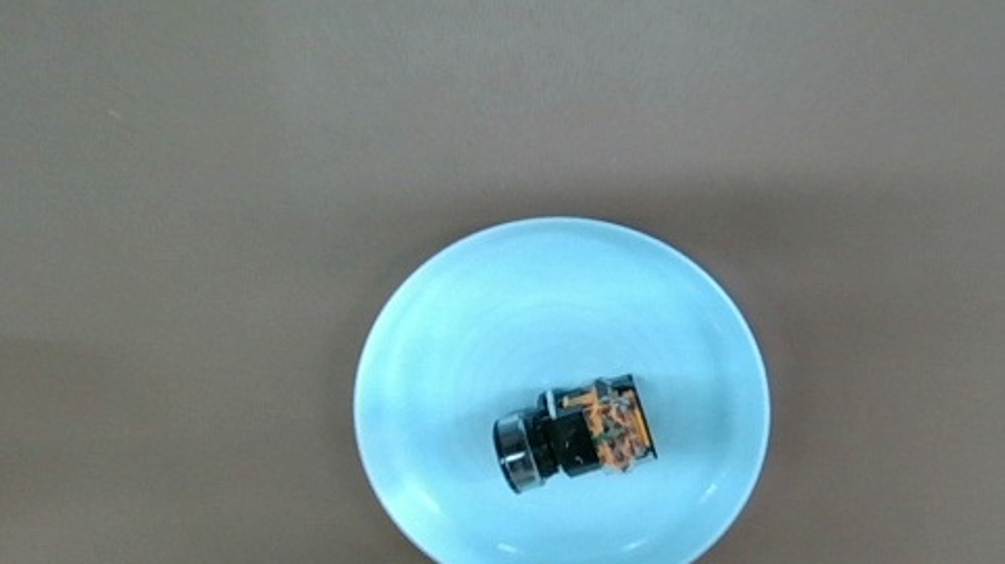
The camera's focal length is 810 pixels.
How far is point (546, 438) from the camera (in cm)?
34.9
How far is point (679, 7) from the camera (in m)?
0.32
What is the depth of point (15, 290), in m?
0.35
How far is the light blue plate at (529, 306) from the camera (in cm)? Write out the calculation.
True span ≈ 18.4 cm
Opposite edges: (354, 409), (768, 409)
Span in pixels = 768 − 354 = 414 px
Depth = focal length × true span ÷ span in pixels = 810 × 18.4 ÷ 414 = 36.0 cm
